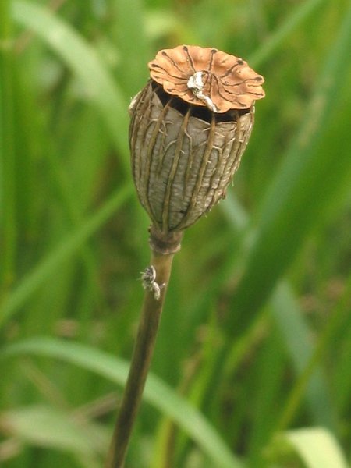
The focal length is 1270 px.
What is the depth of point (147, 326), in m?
0.154
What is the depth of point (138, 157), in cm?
14.9
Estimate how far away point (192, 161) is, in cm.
14.6
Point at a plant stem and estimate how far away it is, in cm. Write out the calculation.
Position in the image: (140, 360)
Edges: (114, 466), (165, 254)
Size in the image = sqrt((165 - 114)^2 + (466 - 254)^2) = 218 px
True size: about 2.7 cm
Distance = focal length * true size / size in the image = 1270 * 2.7 / 218 = 15.7 cm
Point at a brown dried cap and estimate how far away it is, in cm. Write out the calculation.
Position in the image: (207, 77)
Edges: (149, 62), (264, 93)
Size in the image = sqrt((264 - 149)^2 + (93 - 62)^2) = 119 px
True size: about 1.4 cm
Distance = focal length * true size / size in the image = 1270 * 1.4 / 119 = 14.9 cm
